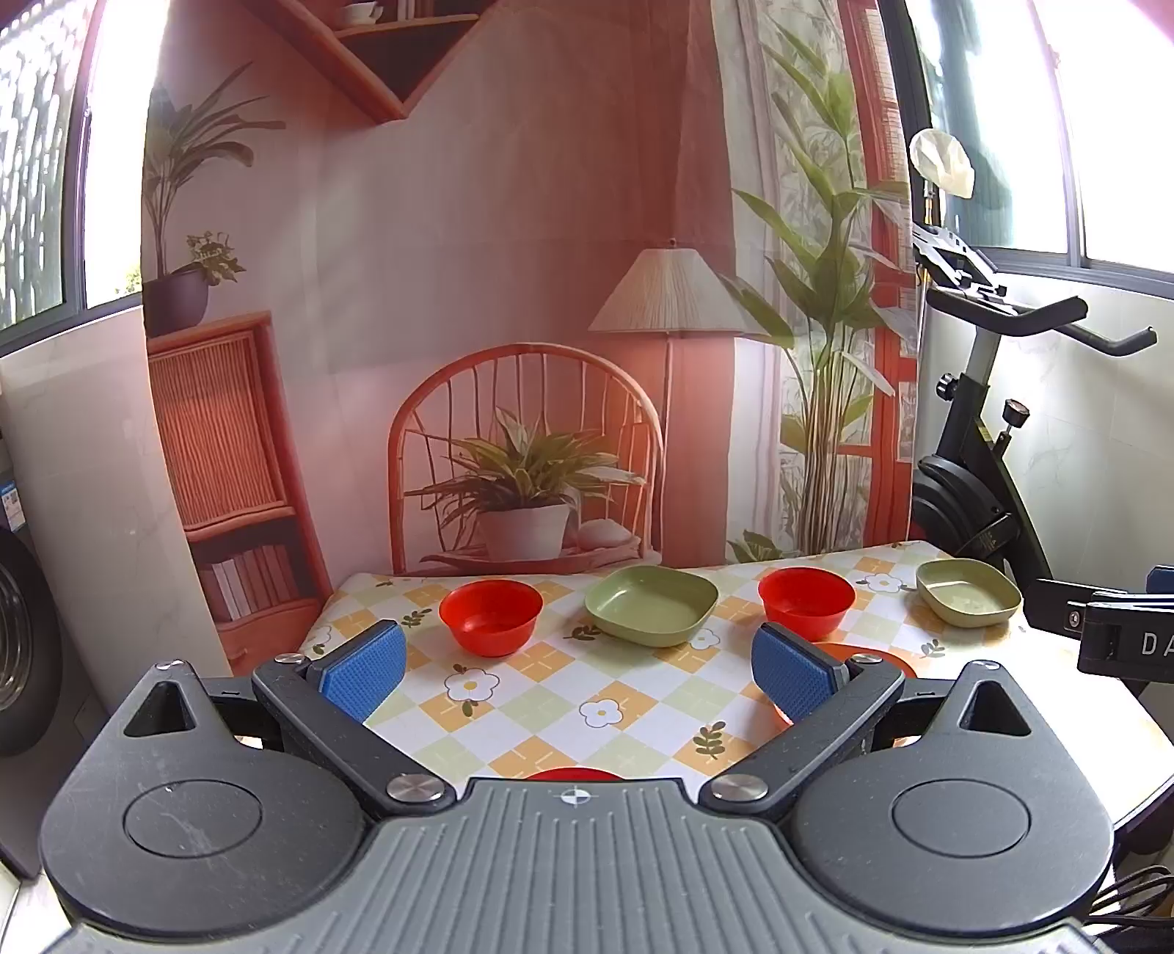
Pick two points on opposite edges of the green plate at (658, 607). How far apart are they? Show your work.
Actual size ~ 14.4 cm
Edge pixels: (591, 588), (703, 619)
Size in pixels = sqrt((703 - 591)**2 + (619 - 588)**2) = 116 px
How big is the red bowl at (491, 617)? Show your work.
Actual size ~ 11.0 cm
Edge pixels: (441, 618), (536, 618)
Size in pixels = 536 - 441 = 95 px
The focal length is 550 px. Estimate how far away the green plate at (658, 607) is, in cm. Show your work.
Depth = focal length * actual size / size in pixels = 550 * 14.4 / 116 = 68.3 cm
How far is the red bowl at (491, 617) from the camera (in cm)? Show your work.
Depth = focal length * actual size / size in pixels = 550 * 11.0 / 95 = 63.7 cm
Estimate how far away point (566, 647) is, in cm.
61.1
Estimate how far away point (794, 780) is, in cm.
6.1
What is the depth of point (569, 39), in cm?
58.3
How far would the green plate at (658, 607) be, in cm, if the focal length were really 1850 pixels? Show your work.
Depth = focal length * actual size / size in pixels = 1850 * 14.4 / 116 = 229.7 cm
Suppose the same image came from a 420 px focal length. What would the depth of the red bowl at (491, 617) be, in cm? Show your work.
Depth = focal length * actual size / size in pixels = 420 * 11.0 / 95 = 48.6 cm
